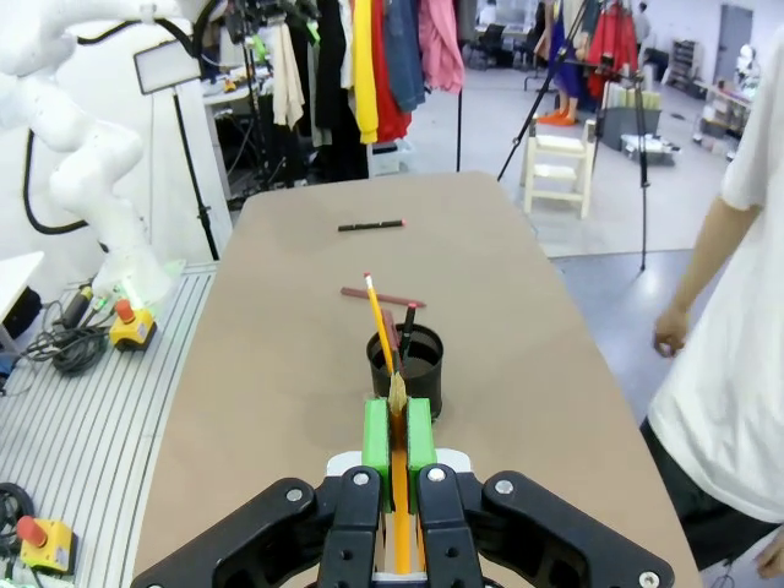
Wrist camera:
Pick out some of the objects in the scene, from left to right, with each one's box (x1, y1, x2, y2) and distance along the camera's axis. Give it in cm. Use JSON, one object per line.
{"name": "black tripod", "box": [225, 0, 289, 209], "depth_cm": 55.0}
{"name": "yellow garment", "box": [353, 0, 379, 145], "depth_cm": 174.1}
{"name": "black pen cup", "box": [366, 323, 443, 419], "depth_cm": 52.4}
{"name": "red dress", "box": [371, 0, 412, 143], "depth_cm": 192.0}
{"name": "denim jacket", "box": [383, 0, 425, 113], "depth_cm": 166.5}
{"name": "pink shirt", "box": [419, 0, 464, 93], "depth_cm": 190.3}
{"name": "white step stool", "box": [521, 119, 597, 218], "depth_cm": 266.2}
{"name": "red dress", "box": [587, 4, 638, 99], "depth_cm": 295.0}

